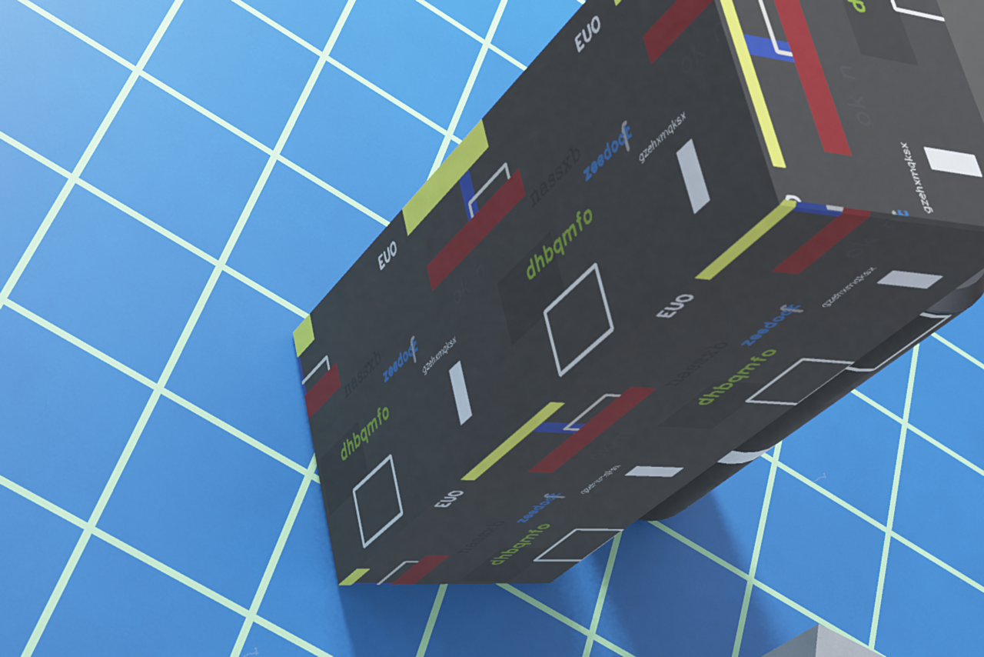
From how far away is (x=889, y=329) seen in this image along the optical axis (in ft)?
1.34

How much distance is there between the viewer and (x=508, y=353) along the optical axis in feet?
1.38

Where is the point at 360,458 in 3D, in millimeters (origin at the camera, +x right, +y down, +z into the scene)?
(-33, 33, 476)

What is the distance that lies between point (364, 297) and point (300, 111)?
0.10 metres

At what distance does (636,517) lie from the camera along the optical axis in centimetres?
48.2

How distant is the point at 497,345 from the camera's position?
424 mm

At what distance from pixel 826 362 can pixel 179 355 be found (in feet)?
0.57

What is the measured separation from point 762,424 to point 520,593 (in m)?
0.10

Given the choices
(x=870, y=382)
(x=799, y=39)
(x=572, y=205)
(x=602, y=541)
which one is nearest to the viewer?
(x=799, y=39)

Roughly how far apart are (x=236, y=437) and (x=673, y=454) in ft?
0.39

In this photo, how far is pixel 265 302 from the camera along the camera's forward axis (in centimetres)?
51.4

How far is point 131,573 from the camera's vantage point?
1.489 ft

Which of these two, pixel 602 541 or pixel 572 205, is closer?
pixel 572 205

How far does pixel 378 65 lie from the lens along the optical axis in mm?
581

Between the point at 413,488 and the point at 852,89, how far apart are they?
0.15 meters

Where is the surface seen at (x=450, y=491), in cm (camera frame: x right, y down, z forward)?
(-1.0, 3.8, 43.9)

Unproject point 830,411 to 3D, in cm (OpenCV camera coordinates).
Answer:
(11.0, 2.7, 60.9)

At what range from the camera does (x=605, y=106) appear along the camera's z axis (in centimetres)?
39.4

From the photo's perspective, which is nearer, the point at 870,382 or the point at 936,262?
the point at 936,262

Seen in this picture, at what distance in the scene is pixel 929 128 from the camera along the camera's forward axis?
1.246 ft

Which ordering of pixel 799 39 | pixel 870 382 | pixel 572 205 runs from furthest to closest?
pixel 870 382
pixel 572 205
pixel 799 39

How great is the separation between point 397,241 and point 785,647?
0.15 meters
